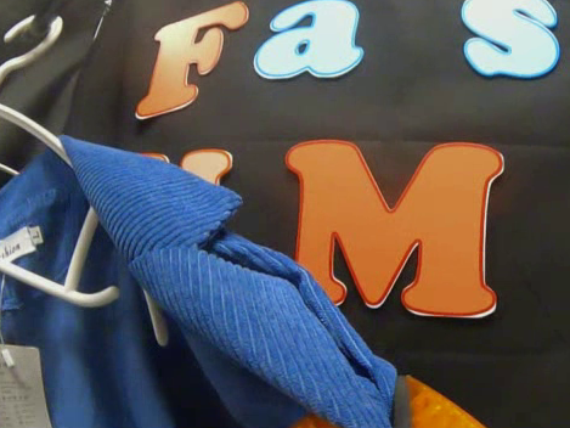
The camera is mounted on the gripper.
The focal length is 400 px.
### Tell me if the spot at [521, 263] is farther away than the spot at [350, 193].
Nope

### Need depth of the spot at [152, 61] from the camera. Measure in centimeters.
98.3 cm

### Pick the nearer of the spot at [287, 136] and the spot at [496, 418].
The spot at [496, 418]

### I need the actual distance from the spot at [496, 418] to the spot at [350, 193], not the on-screen one. Measure in centimeters.
51.6 cm

### Range to the spot at [381, 67]? Measure in centimeters.
71.0 cm

### How far is the spot at [387, 324] from where the picture was taken? Measure in centimeters.
60.2 cm

### Using depth, how far is the spot at [287, 136] from the spot at [381, 67]? Measure in centimeters.
24.5 cm

